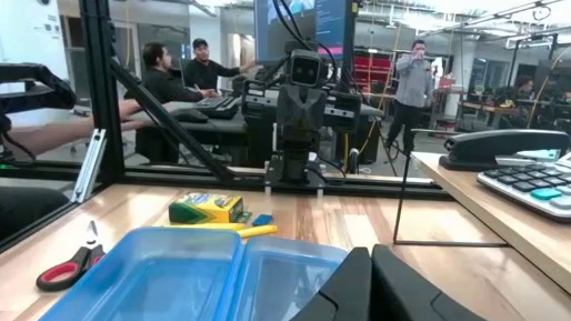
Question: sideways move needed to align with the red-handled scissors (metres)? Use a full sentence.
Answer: Relative to the jaws, the side-to-side position of the red-handled scissors is 0.300 m left.

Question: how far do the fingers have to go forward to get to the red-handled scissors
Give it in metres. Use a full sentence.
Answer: Projected onto the approach axis, the distance from the fingertips to the red-handled scissors comes to 0.233 m.

